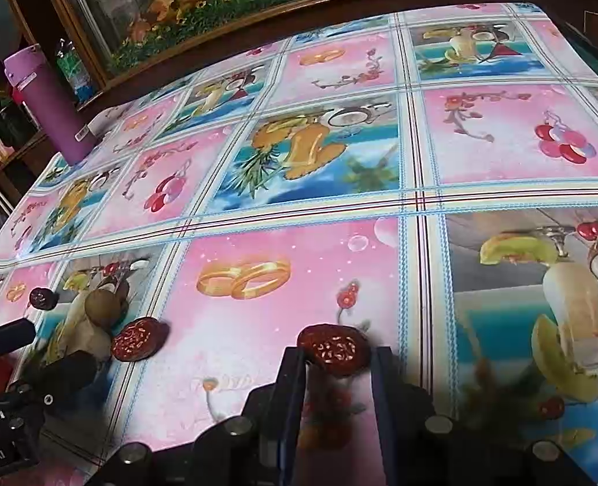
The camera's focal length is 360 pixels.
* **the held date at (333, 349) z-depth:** 12cm
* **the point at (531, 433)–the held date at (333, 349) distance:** 8cm
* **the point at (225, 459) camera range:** 6cm
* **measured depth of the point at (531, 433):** 9cm
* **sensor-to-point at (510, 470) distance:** 5cm
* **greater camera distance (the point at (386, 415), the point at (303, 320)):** The point at (303, 320)
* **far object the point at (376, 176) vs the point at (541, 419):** The point at (376, 176)
